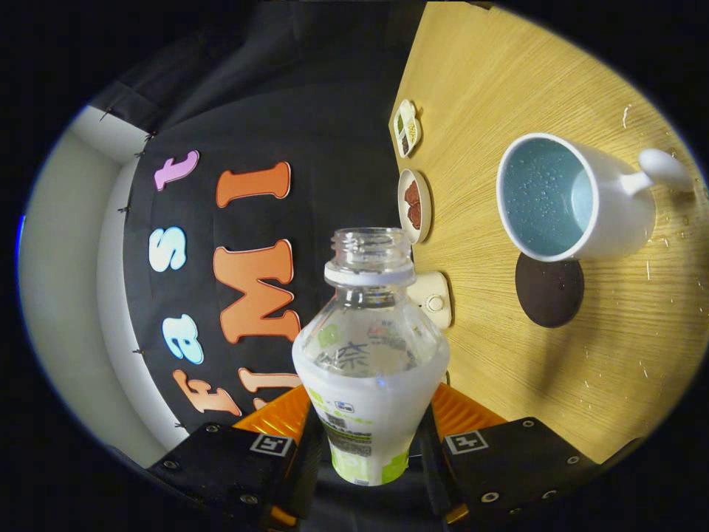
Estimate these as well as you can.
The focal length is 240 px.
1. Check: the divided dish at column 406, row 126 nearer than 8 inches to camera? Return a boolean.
false
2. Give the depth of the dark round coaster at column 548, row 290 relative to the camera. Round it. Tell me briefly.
Around 7 inches.
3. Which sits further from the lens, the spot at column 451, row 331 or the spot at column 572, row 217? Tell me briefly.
The spot at column 451, row 331, by depth.
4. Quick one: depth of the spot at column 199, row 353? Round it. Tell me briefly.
It's 28 inches away.
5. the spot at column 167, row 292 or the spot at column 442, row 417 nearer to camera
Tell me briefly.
The spot at column 442, row 417 is closest.
